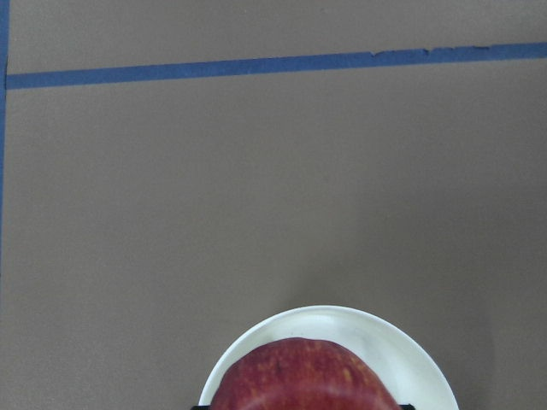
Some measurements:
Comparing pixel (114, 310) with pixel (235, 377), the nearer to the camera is pixel (235, 377).
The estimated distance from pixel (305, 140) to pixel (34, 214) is 0.17 metres.
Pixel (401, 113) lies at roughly 0.24 metres from the camera.
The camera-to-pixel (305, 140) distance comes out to 0.24 metres.
